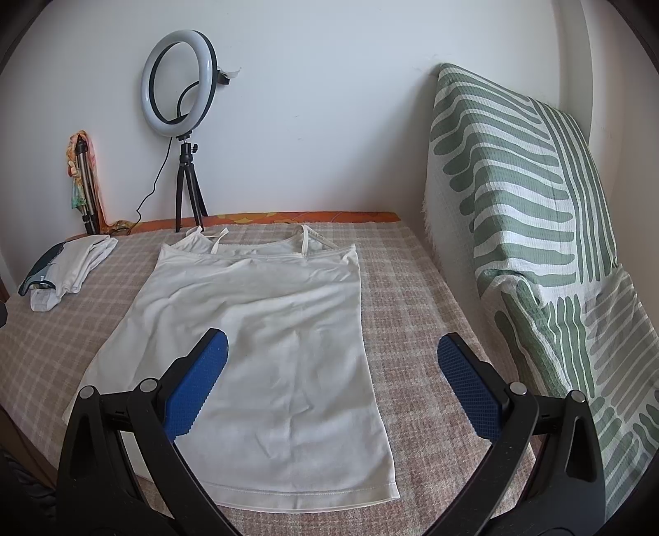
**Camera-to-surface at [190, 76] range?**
0.406 m

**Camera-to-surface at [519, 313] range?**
0.282 m

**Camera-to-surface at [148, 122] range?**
0.423 m

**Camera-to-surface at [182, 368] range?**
0.072 m

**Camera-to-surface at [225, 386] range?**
0.225 m

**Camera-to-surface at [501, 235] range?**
0.340 m

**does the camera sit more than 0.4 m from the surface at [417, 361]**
no

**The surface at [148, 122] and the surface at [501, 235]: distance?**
0.770 m

